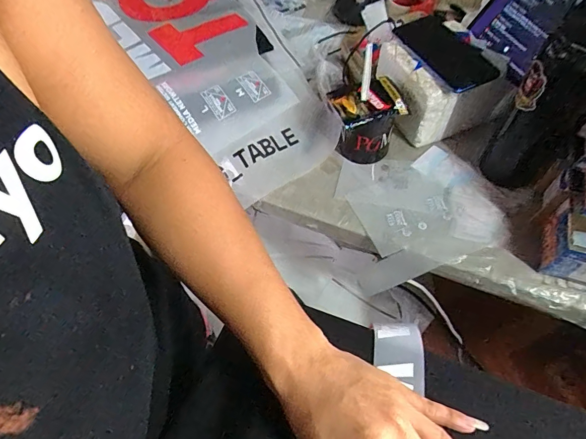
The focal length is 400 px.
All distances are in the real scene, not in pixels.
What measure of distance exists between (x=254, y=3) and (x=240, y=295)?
0.674m

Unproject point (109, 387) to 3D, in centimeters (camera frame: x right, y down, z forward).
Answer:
(-11.8, 10.8, 25.4)

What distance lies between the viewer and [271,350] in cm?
29.6

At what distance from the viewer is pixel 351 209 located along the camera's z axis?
1.959 feet

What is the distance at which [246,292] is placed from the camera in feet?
0.999

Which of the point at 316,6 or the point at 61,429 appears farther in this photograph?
the point at 316,6

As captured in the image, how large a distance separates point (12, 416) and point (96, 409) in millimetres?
66

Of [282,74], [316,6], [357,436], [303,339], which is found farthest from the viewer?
[316,6]

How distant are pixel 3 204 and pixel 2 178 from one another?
0.035 ft

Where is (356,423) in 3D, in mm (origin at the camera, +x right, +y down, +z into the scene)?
(43, 137, 266)

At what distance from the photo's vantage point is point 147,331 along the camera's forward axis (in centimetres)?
28.7

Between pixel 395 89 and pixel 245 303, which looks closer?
pixel 245 303

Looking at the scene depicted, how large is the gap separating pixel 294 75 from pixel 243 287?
18.52 inches

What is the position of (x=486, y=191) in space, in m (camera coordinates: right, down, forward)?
(0.292, -0.042, 0.596)

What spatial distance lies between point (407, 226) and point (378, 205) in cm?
5.3

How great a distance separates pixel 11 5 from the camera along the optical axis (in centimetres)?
18.3

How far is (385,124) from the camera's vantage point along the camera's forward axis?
0.576 m

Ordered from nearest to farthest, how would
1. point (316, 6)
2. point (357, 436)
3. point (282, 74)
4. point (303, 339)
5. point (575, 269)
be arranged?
point (357, 436) → point (303, 339) → point (575, 269) → point (282, 74) → point (316, 6)

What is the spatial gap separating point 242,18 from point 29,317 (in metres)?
0.694

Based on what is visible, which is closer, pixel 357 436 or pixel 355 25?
pixel 357 436

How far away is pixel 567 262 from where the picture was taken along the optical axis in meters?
0.481

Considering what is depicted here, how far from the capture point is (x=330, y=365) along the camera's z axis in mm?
298

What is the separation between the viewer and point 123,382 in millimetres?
266
